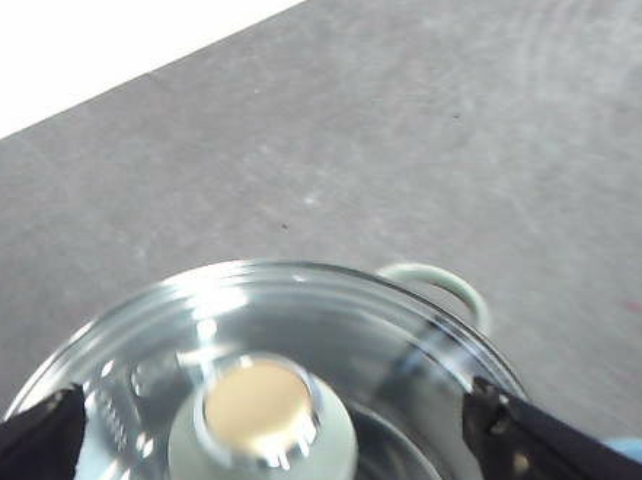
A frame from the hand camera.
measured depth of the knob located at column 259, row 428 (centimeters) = 22.5
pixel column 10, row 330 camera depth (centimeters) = 49.6
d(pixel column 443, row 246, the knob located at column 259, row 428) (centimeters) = 34.7
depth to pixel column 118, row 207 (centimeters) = 57.8
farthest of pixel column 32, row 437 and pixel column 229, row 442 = pixel column 229, row 442
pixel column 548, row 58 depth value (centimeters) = 72.6
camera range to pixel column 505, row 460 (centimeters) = 11.5
